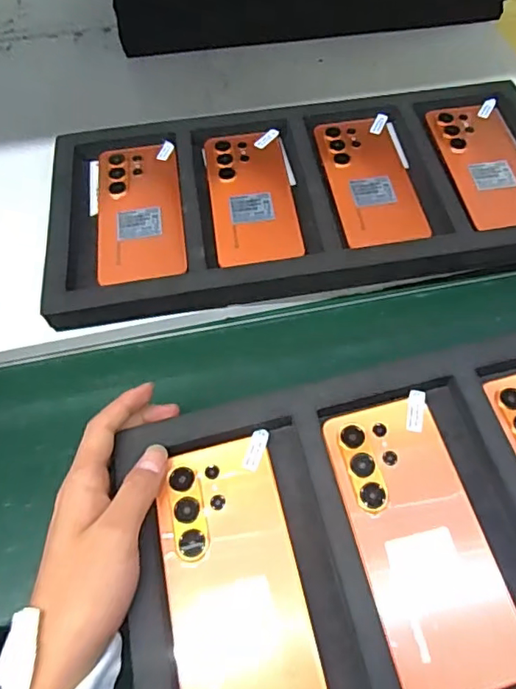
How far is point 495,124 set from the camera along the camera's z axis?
0.532m

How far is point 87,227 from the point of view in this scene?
1.603 feet

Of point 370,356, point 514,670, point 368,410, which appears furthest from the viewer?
point 370,356

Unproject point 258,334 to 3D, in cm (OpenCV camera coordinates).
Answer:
(0.0, -0.9, 46.6)

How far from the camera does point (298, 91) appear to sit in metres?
0.612

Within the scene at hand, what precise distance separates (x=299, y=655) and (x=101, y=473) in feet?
0.506

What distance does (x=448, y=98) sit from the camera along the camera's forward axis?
0.551m

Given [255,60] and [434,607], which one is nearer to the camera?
[434,607]

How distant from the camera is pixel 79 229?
19.04 inches

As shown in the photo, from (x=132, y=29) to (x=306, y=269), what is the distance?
404 mm

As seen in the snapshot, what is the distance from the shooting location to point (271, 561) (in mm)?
335

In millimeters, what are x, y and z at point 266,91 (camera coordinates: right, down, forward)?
(10, -296, 611)

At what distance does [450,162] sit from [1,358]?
1.473 feet

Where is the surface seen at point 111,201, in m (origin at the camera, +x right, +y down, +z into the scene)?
(-0.137, -0.135, 0.505)

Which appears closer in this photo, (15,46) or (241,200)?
(241,200)

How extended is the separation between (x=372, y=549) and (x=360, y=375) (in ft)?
0.373

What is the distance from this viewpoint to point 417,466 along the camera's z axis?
0.355 m

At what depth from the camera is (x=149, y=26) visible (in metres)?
0.627

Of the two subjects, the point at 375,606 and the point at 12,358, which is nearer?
the point at 375,606

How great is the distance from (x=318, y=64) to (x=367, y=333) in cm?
37.6

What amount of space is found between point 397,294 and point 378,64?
335 millimetres

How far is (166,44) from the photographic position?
0.650 meters

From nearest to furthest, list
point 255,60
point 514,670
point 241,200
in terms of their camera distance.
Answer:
point 514,670
point 241,200
point 255,60
